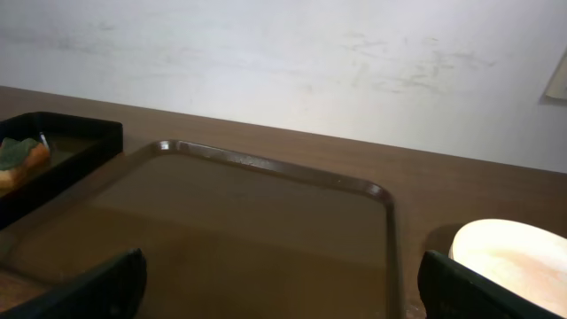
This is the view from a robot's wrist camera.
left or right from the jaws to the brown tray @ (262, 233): left
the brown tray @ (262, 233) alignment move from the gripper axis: left 2 cm, down 15 cm
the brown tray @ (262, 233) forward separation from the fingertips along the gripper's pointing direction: 20 cm
